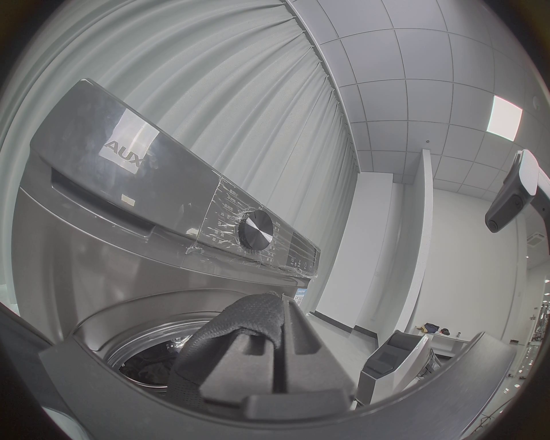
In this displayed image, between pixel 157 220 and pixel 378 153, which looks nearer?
pixel 157 220

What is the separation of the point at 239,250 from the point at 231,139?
0.722 m

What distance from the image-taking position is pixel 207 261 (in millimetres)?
177

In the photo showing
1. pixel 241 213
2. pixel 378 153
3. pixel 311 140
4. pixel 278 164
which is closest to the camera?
pixel 241 213

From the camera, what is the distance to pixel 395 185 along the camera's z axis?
2.488 metres

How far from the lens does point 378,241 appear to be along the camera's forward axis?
2205mm

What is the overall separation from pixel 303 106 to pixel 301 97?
86 mm

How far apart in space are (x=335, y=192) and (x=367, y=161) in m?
1.354

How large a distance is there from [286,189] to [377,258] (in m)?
2.091

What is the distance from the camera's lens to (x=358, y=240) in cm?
237.6

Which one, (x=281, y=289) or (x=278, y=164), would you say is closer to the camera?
(x=281, y=289)

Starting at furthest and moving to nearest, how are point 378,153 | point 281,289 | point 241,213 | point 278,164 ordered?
point 378,153
point 278,164
point 281,289
point 241,213

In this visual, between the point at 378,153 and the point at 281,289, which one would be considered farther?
the point at 378,153

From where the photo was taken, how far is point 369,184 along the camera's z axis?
2.612 metres

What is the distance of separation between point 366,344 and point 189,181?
2620 millimetres

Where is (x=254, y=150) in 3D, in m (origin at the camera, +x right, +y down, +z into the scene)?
(-0.121, -0.417, 0.838)

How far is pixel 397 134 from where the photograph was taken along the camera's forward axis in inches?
63.93

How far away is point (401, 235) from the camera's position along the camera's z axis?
6.961 ft

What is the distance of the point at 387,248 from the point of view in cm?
218.7

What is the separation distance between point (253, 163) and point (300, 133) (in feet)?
1.943

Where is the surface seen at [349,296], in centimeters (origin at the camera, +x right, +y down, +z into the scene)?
(122.4, 124.6, 211.3)

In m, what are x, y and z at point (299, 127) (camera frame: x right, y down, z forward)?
(0.210, -0.777, 1.117)

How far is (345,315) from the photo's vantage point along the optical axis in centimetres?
201.7
